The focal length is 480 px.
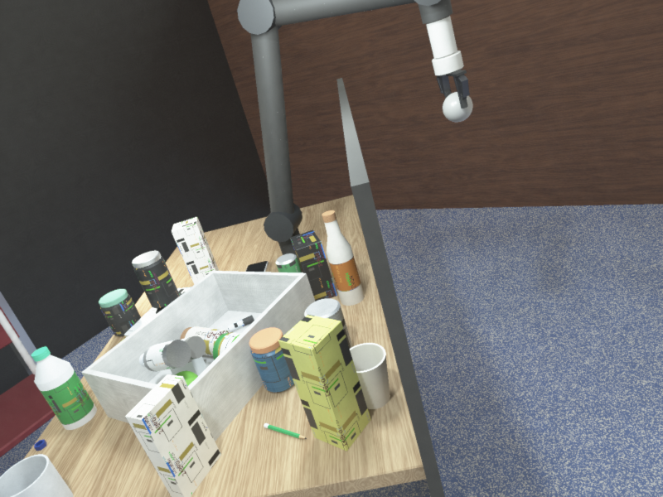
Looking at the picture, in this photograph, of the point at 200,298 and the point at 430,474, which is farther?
the point at 200,298

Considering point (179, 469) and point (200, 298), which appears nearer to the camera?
point (179, 469)

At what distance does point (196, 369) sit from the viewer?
1023 millimetres

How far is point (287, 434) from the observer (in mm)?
816

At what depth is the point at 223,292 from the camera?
1258mm

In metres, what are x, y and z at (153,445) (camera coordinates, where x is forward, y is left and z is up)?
(0.701, 0.261, -0.289)

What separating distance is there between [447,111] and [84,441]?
103.2 centimetres

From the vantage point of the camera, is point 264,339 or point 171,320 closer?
point 264,339

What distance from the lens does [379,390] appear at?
801mm

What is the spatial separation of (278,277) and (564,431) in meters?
1.29

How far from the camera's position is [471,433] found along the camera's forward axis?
183.2 centimetres

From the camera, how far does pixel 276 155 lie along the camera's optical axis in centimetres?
120.9

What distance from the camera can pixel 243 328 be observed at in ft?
3.87

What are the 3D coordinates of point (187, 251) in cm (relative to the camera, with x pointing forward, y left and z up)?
(137.3, 41.3, -0.8)

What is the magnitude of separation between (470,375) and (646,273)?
1127 mm

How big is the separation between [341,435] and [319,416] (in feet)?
0.15

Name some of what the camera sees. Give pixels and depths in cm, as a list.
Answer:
- pencil [283, 431]: 82.0 cm
- jar [271, 359]: 89.0 cm
- box [174, 436]: 73.0 cm

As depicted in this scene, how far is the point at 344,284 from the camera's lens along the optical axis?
3.693 ft
